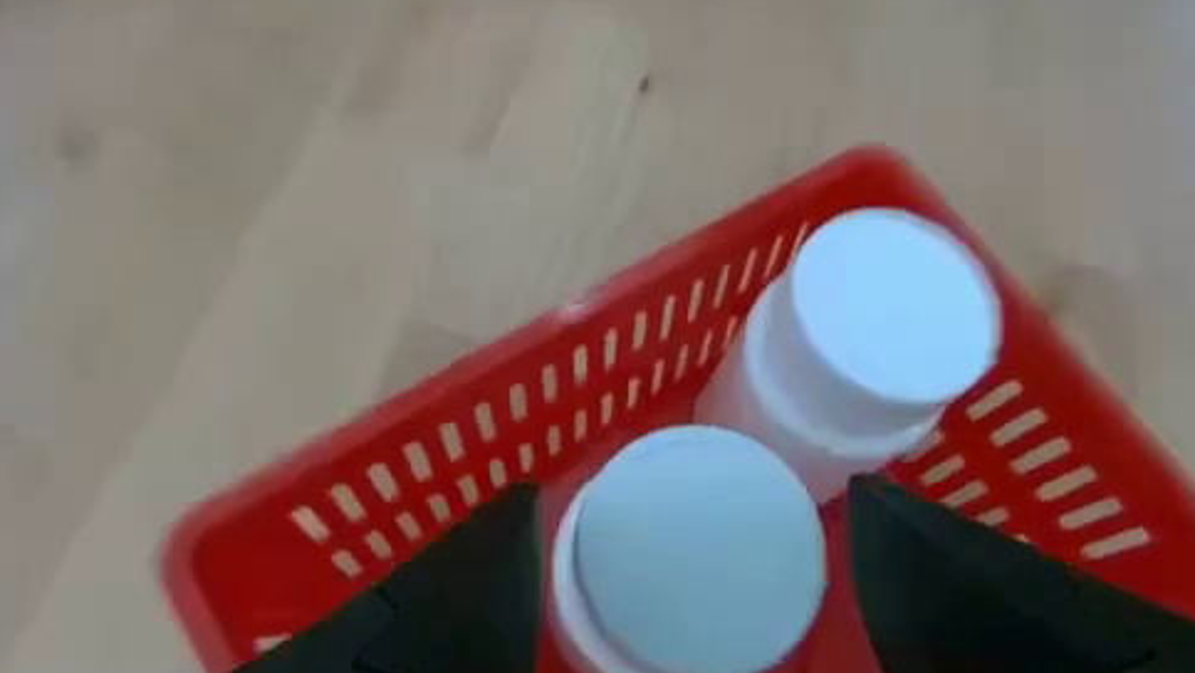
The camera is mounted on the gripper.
| the pill bottle aperture needed | 35 millimeters. |
